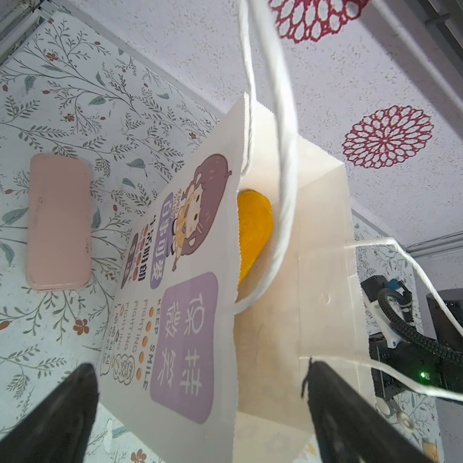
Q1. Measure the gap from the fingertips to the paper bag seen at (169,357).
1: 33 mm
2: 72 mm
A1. 2

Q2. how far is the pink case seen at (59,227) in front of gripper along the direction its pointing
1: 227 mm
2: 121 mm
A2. 1

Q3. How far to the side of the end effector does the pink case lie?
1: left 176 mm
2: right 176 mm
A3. 1

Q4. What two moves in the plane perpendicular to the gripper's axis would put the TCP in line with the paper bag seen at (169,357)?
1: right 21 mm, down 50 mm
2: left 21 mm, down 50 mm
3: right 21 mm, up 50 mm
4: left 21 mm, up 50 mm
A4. 2

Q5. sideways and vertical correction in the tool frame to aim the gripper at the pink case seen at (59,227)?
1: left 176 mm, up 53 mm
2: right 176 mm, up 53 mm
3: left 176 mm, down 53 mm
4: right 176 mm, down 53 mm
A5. 3

